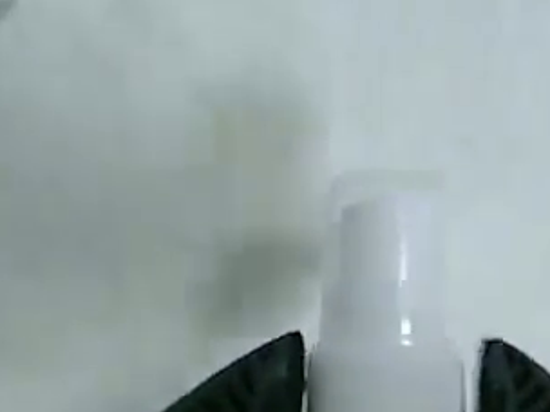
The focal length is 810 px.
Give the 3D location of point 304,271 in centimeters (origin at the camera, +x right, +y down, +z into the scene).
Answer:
(0.6, 1.2, 15.3)

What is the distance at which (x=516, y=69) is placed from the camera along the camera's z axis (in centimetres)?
15.3

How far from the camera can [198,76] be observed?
14.7 cm

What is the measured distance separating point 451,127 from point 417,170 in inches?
0.41

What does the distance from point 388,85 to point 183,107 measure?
0.121 feet

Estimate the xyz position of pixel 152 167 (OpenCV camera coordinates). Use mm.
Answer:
(-21, -7, 148)

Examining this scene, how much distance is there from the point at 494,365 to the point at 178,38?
77 mm

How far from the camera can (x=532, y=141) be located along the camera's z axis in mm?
154

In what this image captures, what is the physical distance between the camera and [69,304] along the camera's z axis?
0.490ft

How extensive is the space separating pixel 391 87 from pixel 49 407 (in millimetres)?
85

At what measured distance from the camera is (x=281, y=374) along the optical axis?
4.91 inches

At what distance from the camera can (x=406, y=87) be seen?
151 millimetres

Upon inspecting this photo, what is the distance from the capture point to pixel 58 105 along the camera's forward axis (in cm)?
14.5

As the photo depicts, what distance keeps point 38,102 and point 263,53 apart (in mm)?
38

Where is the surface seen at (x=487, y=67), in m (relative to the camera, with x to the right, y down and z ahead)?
(0.040, -0.026, 0.152)

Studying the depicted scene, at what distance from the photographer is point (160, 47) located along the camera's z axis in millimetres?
146

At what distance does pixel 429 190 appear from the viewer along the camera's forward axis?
0.153 m

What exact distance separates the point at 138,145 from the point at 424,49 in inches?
2.13
